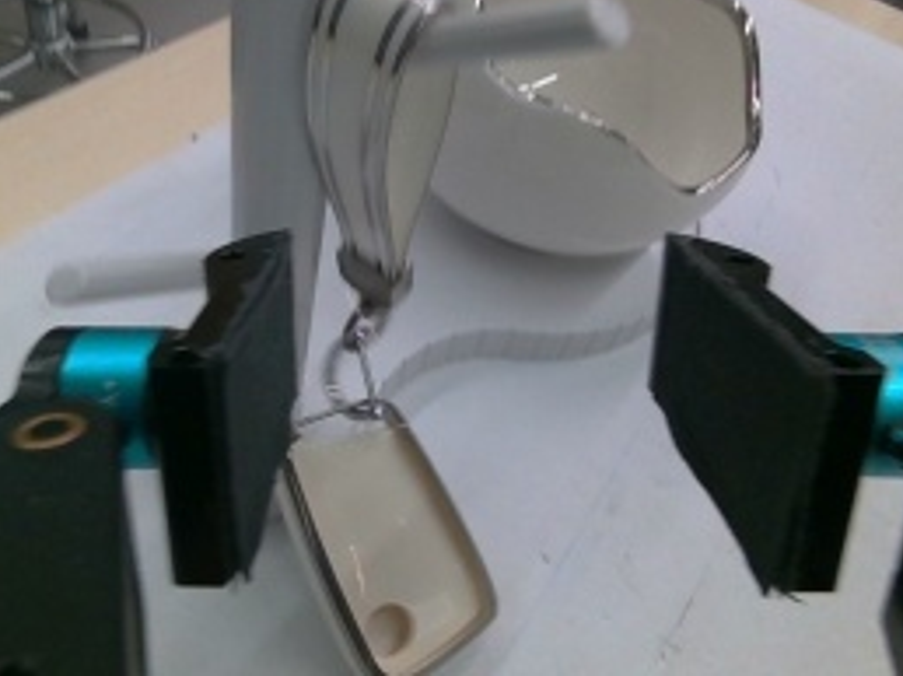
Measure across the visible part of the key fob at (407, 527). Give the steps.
Actual span ≈ 3.7 cm
Opposite edges: (325, 569), (453, 505)
Apparent span = √((453 - 325)² + (569 - 505)²) = 143 px
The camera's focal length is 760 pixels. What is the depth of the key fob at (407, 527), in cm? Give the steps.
Depth = focal length · actual span / apparent span = 760 · 3.7 / 143 = 19.7 cm
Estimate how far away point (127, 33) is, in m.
1.329
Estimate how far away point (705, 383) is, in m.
0.094
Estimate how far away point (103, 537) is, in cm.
5.5
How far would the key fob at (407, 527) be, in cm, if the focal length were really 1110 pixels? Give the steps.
Depth = focal length · actual span / apparent span = 1110 · 3.7 / 143 = 28.7 cm
